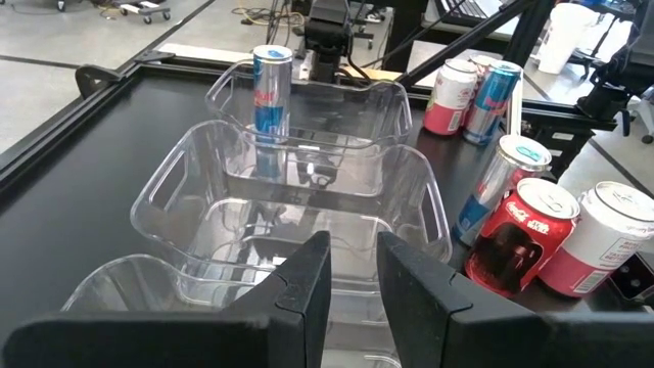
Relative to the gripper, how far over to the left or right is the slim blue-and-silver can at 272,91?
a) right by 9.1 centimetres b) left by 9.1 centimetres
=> b) left by 9.1 centimetres
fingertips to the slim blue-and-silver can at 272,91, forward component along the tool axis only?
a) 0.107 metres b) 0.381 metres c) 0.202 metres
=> b) 0.381 metres
